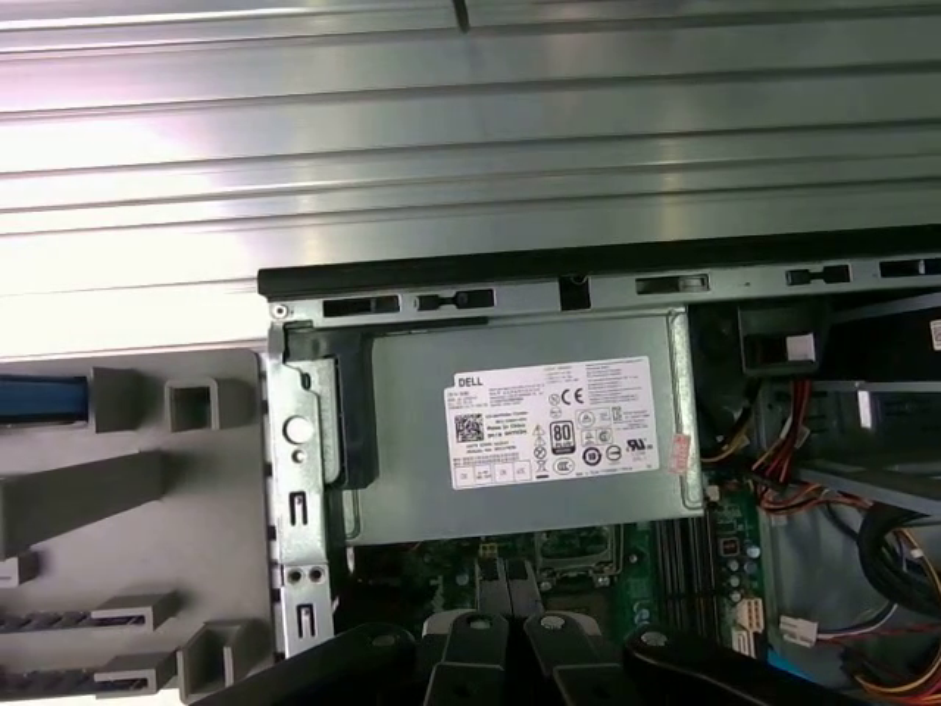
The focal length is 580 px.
Prompt: Grasp planning: width of the white label at (566, 419)? Use m.
Response: 0.042 m

Prompt: how big is the white label at (566, 419) lengthwise
Use m.
Response: 0.077 m

Prompt: I want to know how far the white label at (566, 419) is from the camera. Use m.
Response: 0.216 m

